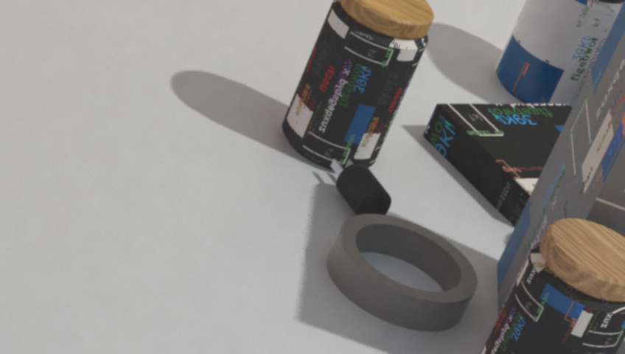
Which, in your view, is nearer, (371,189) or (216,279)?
(216,279)

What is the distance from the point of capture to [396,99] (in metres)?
1.60

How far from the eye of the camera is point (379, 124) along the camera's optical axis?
5.266 feet

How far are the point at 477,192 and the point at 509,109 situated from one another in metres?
0.10

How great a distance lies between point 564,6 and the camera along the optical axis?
70.78 inches

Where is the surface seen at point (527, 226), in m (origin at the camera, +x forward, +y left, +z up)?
(1.536, -0.146, -0.033)

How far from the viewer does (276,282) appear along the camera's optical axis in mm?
1458

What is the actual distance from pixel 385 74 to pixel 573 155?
6.63 inches

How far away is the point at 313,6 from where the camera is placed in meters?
1.86

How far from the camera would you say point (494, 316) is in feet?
5.00

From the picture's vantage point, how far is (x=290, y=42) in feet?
5.84

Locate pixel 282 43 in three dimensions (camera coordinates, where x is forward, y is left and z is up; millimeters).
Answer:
(1772, 23, 104)

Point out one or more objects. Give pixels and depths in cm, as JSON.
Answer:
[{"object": "jar", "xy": [356, 80], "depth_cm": 157.9}, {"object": "charger", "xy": [361, 189], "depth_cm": 156.2}]

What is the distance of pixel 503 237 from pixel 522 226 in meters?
0.08

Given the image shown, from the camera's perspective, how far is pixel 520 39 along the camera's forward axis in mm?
1831

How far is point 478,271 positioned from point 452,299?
0.10 m

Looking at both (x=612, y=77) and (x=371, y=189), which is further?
(x=371, y=189)
